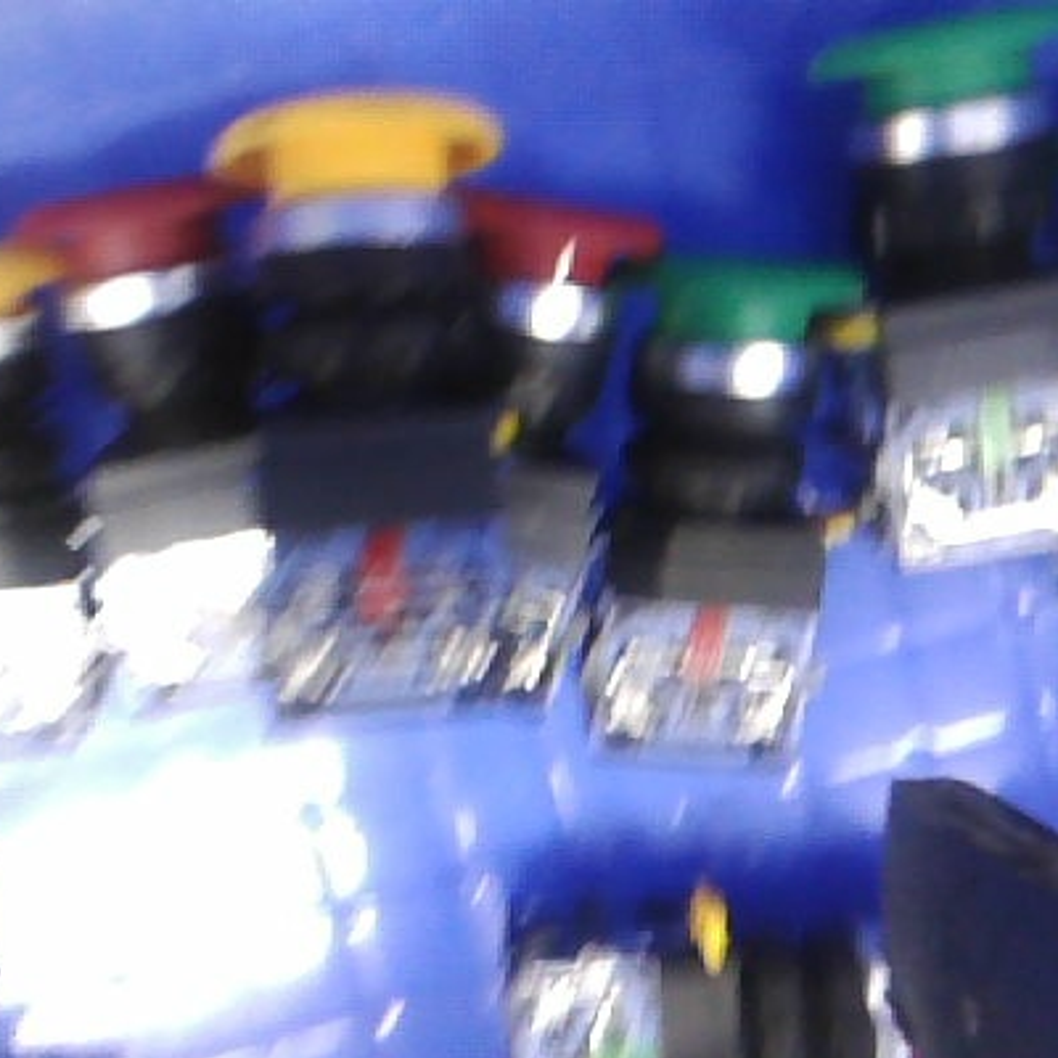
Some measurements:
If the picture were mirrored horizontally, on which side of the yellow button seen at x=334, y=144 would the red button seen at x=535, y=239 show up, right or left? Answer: left
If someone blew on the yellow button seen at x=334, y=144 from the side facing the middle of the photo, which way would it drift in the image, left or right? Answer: left
